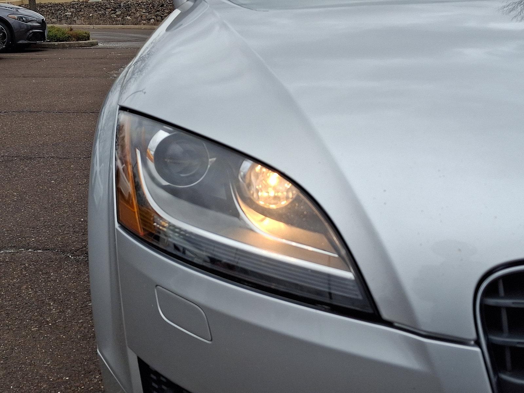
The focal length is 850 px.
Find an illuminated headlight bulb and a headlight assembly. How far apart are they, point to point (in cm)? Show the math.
Illuminated headlight bulb: pixel (266, 186), depth ≈ 133.9 cm
Headlight assembly: pixel (230, 216), depth ≈ 134.0 cm
Offset in the image plane ≈ 7.3 cm
Depth offset = 134.0 − 133.9 = 0.1 cm
Total distance = √(offset in the image plane² + depth offset²) = √(7.3² + 0.1²) = 7.3 cm
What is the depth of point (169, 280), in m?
1.337
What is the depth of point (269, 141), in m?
1.340
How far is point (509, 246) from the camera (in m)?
1.313
